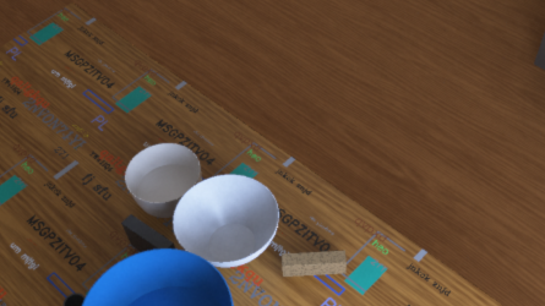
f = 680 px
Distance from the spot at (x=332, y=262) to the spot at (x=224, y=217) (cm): 22.5cm
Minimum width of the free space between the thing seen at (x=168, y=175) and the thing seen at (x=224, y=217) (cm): 2.2cm
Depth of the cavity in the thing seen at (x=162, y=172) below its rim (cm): 5.4cm
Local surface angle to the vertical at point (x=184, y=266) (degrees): 4°
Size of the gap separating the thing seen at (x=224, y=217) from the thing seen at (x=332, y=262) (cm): 2.9cm
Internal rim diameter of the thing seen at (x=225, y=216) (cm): 17.8cm
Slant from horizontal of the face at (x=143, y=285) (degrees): 81°
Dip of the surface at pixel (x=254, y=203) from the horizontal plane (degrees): 59°
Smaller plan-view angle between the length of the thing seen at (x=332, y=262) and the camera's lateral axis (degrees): 1°
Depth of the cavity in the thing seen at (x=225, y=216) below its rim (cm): 8.4cm
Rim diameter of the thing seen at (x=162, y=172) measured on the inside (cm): 13.6cm
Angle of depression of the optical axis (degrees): 50°
